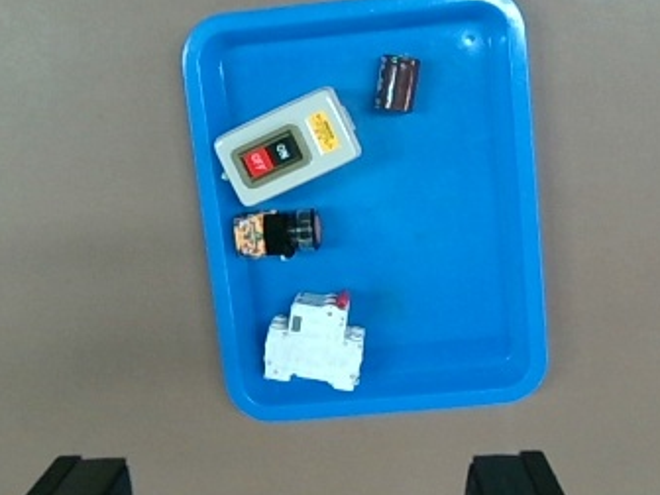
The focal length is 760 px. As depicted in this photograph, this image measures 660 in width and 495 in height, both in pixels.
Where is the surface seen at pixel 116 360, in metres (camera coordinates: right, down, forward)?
(-0.185, 0.097, 0.671)

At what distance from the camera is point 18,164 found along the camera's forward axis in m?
0.638

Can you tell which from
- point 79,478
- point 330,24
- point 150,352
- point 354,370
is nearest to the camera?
point 79,478

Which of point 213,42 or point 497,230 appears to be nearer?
point 213,42

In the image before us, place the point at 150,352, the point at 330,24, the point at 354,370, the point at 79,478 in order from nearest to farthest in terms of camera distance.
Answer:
1. the point at 79,478
2. the point at 330,24
3. the point at 354,370
4. the point at 150,352

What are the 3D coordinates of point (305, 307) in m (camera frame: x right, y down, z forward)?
(-0.020, 0.047, 0.617)

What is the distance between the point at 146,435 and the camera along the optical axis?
684mm

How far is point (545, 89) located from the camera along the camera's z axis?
59.7 cm

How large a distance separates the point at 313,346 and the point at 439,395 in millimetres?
111

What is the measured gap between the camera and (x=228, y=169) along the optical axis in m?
0.572

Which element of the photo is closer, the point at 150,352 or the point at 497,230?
the point at 497,230

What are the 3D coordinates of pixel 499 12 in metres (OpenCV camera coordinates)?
(0.127, -0.176, 0.559)

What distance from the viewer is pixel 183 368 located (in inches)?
26.30

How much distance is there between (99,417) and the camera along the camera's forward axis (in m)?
0.684

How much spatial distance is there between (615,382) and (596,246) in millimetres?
120

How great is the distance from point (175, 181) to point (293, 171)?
118 millimetres

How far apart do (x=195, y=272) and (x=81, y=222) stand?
104mm

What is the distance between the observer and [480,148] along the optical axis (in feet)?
2.000

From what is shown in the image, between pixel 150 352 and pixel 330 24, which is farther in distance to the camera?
pixel 150 352

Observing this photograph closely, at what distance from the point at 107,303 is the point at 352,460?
0.830 ft

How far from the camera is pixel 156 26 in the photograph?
1.987ft

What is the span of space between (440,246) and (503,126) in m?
0.111

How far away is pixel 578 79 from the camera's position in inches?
23.36
